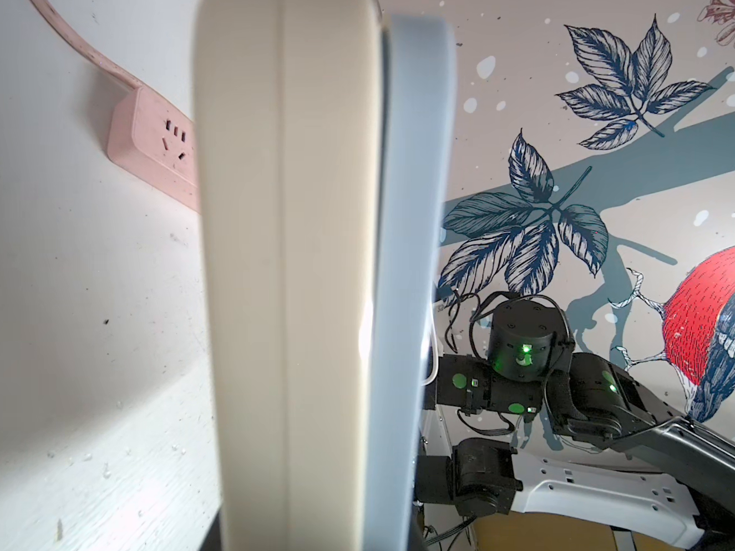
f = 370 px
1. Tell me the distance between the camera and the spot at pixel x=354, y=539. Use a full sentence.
The distance between the lens and the spot at pixel x=354, y=539 is 2.2 inches.
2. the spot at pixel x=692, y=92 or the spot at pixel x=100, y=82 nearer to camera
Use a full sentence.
Between the spot at pixel x=692, y=92 and the spot at pixel x=100, y=82, the one closer to the camera is the spot at pixel x=100, y=82.
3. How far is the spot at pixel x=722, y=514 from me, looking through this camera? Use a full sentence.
The picture puts the spot at pixel x=722, y=514 at a depth of 19.0 inches.
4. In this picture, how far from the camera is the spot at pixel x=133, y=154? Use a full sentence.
Relative to the camera, the spot at pixel x=133, y=154 sits at a depth of 7.9 inches.
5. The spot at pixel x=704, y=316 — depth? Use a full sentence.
The distance from the camera to the spot at pixel x=704, y=316 is 29.7 inches.
